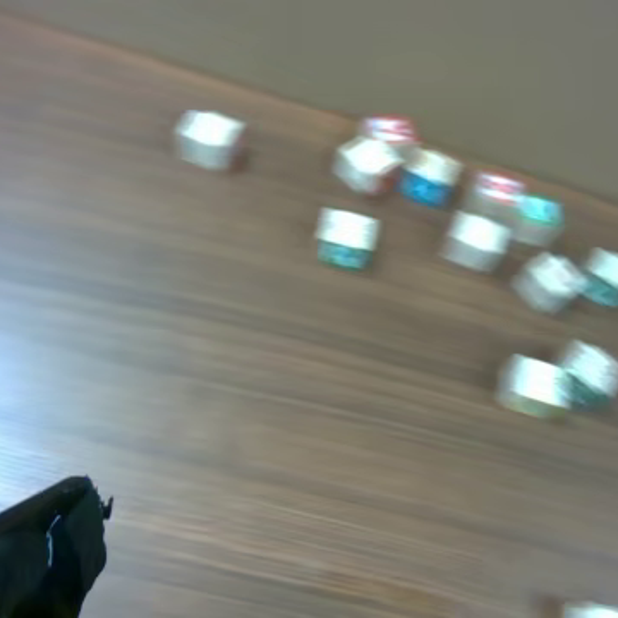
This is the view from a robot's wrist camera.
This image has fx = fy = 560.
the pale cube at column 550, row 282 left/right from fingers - 13.7 cm to the right
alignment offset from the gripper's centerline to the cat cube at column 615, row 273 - 19.6 cm to the right; 10.1 cm down
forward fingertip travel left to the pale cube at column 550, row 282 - 33.2 cm
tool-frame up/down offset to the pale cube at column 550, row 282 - 10.0 cm down
